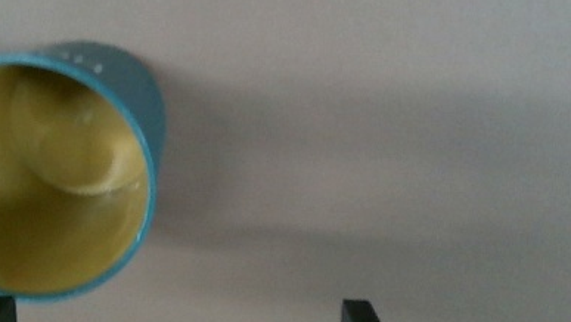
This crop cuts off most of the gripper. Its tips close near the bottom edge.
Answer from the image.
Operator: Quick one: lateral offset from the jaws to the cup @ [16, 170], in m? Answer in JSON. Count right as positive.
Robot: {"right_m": -0.083}
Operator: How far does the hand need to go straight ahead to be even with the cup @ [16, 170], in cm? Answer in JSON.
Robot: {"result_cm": 10.2}
